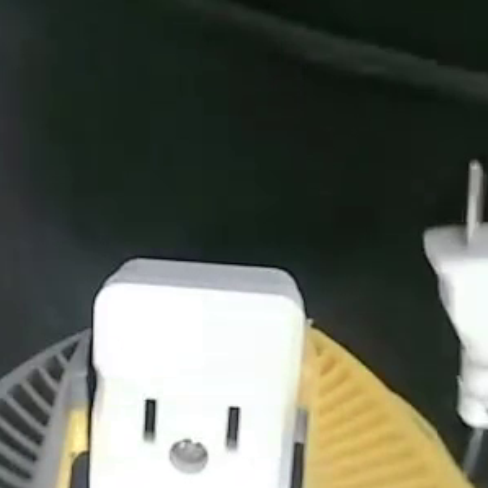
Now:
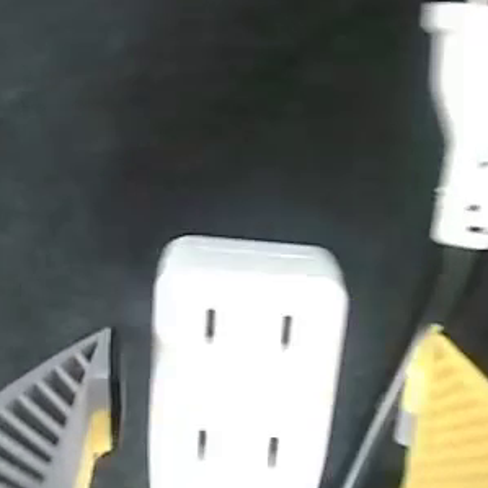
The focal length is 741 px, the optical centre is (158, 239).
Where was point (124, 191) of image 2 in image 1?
hidden
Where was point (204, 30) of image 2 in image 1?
hidden
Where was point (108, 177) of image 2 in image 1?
hidden
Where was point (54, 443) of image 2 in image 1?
on the gripper
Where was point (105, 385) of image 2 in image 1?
on the gripper
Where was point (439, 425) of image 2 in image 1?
on the gripper
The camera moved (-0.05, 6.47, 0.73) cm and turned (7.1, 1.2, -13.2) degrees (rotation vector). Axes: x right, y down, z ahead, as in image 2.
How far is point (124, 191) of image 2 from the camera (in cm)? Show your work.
Match in image 1: hidden, so can't triangulate
Estimated depth ≈ 13.4 cm
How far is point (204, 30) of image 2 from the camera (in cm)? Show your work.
Match in image 1: hidden, so can't triangulate
Estimated depth ≈ 12.5 cm
